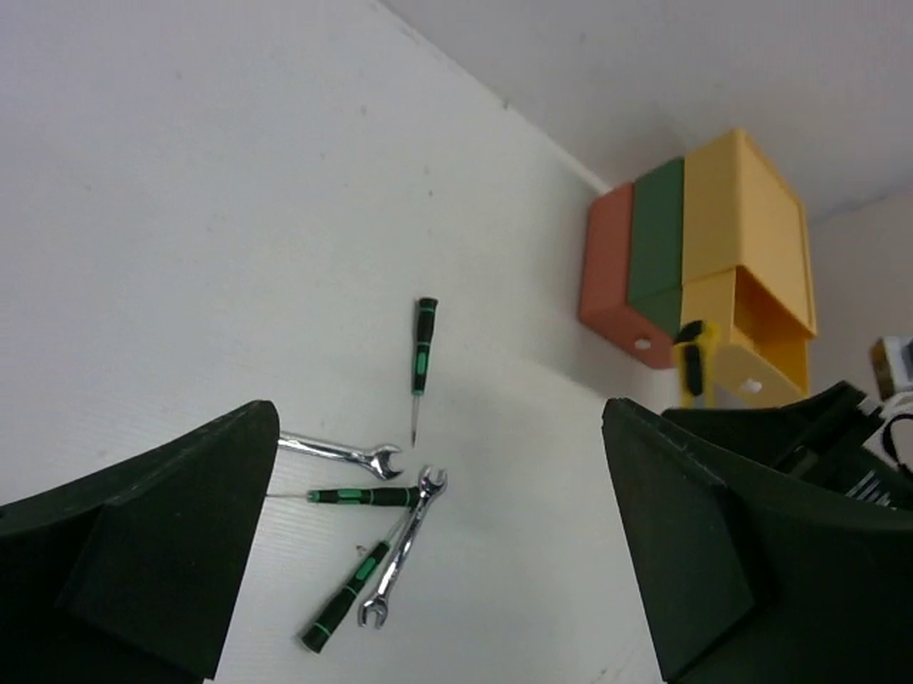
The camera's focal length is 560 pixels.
Relative to my gripper, is the silver wrench located at (430, 488) on the left or the right?
left
Relative to my gripper, is the thin black-green screwdriver located at (425, 307) on the left or the right?
left
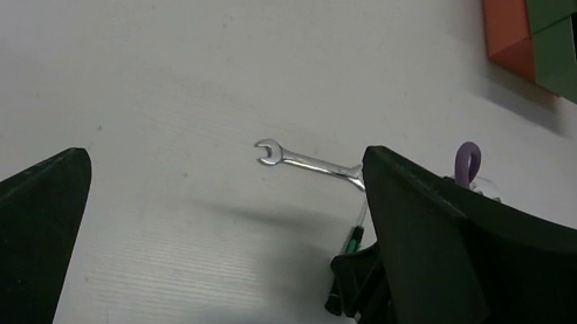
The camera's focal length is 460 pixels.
Relative to my gripper, is the silver wrench on the left or the right?
right
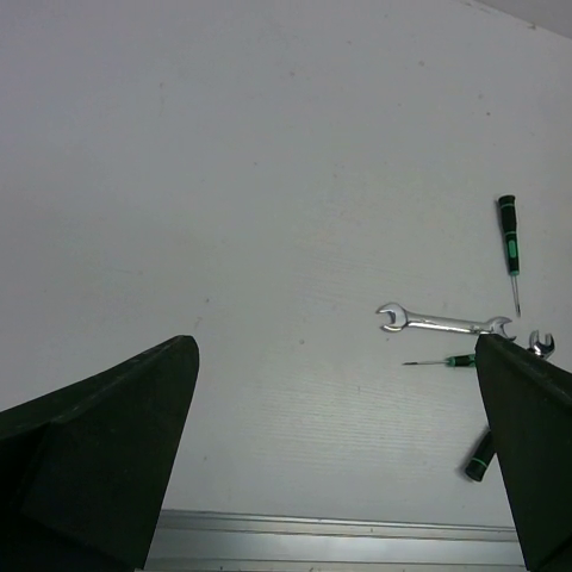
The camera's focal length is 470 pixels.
Relative to my gripper, is the thin black-green screwdriver located at (505, 201) on the left or the right?
right
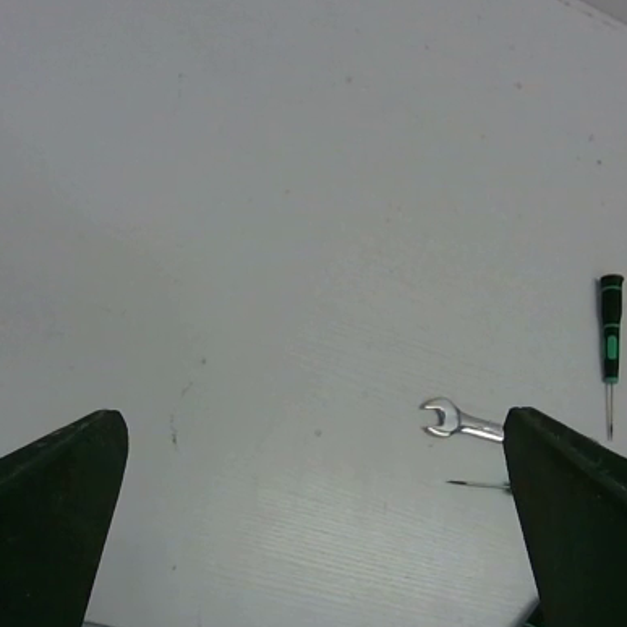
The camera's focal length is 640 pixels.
Relative to my gripper, is the silver wrench on the left or the right?
right
